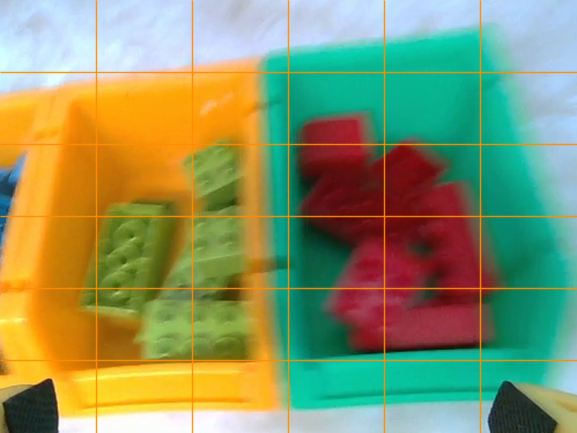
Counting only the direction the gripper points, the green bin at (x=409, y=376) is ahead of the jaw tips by 9 centimetres.
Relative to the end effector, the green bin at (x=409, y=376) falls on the right.
